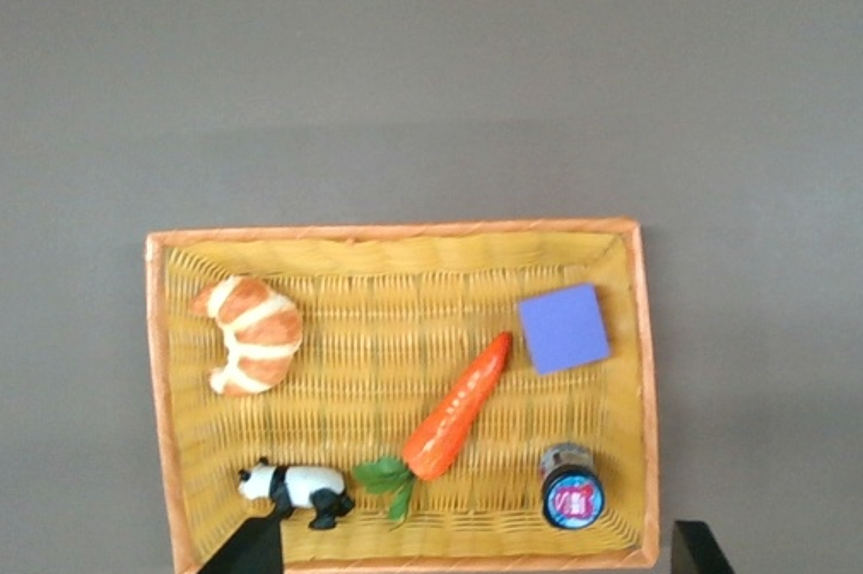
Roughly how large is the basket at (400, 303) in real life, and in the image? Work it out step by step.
Physical size: about 39.7 cm
Opposite edges: (157, 406), (654, 391)
Size in the image = sqrt((654 - 157)^2 + (406 - 391)^2) = 497 px
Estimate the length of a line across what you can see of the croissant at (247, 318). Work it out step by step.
Physical size: about 9.7 cm
Opposite edges: (237, 275), (264, 390)
Size in the image = sqrt((264 - 237)^2 + (390 - 275)^2) = 118 px
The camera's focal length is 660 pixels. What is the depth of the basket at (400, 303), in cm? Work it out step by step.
Depth = focal length * physical size / size in the image = 660 * 39.7 / 497 = 52.7 cm
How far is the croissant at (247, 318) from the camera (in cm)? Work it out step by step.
Depth = focal length * physical size / size in the image = 660 * 9.7 / 118 = 54.3 cm
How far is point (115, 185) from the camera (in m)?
0.578
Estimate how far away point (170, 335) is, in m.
0.536
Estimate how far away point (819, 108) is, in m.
0.586
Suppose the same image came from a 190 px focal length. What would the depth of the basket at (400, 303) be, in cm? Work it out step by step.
Depth = focal length * physical size / size in the image = 190 * 39.7 / 497 = 15.2 cm
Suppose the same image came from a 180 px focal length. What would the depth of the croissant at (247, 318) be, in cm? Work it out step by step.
Depth = focal length * physical size / size in the image = 180 * 9.7 / 118 = 14.8 cm
